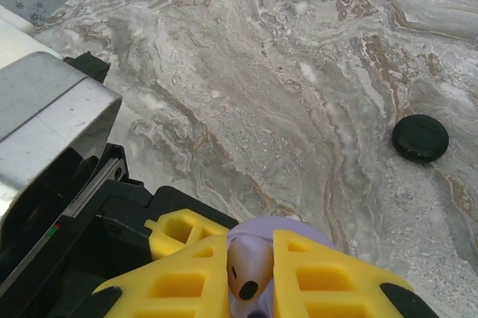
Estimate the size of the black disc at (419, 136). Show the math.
Actual size ≈ 4.7 cm
Endpoints: (419, 114), (419, 162)
Size in pixels = 162 − 114 = 48 px
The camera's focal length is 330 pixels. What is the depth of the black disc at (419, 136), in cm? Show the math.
Distance from the camera = focal length × actual size ÷ size in pixels = 330 × 4.7 ÷ 48 = 32.3 cm
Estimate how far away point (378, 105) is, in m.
0.350
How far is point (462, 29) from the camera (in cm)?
37.7
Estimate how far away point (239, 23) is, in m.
0.450
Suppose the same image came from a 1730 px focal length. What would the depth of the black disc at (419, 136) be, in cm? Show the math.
Distance from the camera = focal length × actual size ÷ size in pixels = 1730 × 4.7 ÷ 48 = 169.4 cm
